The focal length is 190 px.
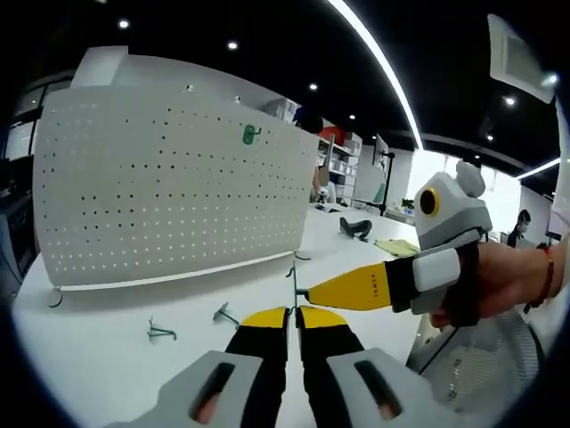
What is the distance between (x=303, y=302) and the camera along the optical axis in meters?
0.35

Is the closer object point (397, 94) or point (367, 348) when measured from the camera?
point (367, 348)

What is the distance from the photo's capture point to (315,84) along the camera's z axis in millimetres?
3061

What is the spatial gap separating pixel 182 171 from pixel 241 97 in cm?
307.4

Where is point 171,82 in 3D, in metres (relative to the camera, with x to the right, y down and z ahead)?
(-1.655, -1.898, 1.721)

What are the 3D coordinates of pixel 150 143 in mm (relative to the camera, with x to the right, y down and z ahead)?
(-238, -128, 237)

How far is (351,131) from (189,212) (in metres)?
5.40

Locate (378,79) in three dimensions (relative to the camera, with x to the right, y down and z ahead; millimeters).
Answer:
(1578, -2444, 2381)

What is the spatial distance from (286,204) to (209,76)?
292.9cm

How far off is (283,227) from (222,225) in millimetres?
193

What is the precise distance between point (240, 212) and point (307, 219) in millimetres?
729

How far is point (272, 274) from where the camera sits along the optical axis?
45.1 centimetres

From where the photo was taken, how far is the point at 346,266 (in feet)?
1.83

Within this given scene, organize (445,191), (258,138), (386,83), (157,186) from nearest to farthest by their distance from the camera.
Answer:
(445,191), (157,186), (258,138), (386,83)

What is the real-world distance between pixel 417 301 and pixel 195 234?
1.241ft

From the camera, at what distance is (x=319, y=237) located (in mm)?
802

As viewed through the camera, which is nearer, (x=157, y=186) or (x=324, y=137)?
(x=157, y=186)

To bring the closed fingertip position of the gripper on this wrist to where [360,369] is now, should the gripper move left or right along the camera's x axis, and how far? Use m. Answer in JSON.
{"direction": "right", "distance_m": 0.027}

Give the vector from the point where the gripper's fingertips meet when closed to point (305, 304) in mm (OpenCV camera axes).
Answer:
(33, 122, 225)

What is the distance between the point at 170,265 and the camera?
0.32 metres

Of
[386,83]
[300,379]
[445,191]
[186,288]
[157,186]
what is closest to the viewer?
[445,191]

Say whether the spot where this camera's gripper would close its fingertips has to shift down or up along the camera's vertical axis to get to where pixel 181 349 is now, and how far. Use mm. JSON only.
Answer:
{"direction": "down", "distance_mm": 132}

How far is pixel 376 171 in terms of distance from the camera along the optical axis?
4.81 meters

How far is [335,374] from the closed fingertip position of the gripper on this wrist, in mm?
82

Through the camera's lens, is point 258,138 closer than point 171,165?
No

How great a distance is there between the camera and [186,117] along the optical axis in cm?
26.8

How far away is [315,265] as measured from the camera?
535 mm
